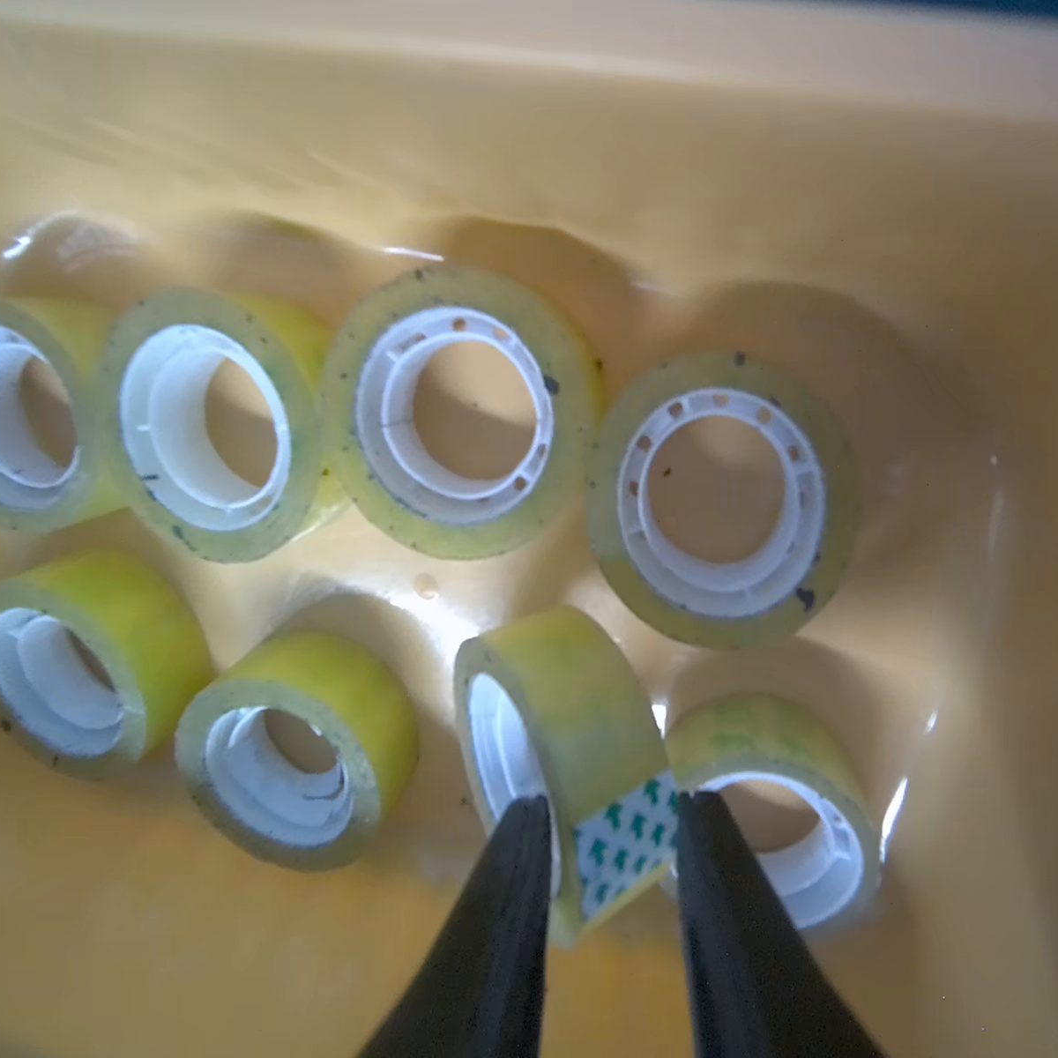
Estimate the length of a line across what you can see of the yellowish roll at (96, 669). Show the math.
True size ≈ 4.4 cm
Edge pixels: (45, 565), (141, 758)
Size in the image = √((141 - 45)² + (758 - 565)²) = 216 px
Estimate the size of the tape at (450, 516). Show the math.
True size ≈ 4.6 cm
Edge pixels: (417, 549), (496, 275)
Size in the image = √((496 - 417)² + (549 - 275)²) = 285 px
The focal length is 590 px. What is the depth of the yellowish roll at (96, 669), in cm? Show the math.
Distance from the camera = focal length × true size / size in the image = 590 × 4.4 / 216 = 12.0 cm
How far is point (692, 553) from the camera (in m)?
0.113
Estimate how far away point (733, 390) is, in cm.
9.2
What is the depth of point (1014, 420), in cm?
9.6
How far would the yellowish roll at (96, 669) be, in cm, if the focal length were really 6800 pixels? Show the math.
Distance from the camera = focal length × true size / size in the image = 6800 × 4.4 / 216 = 138.5 cm
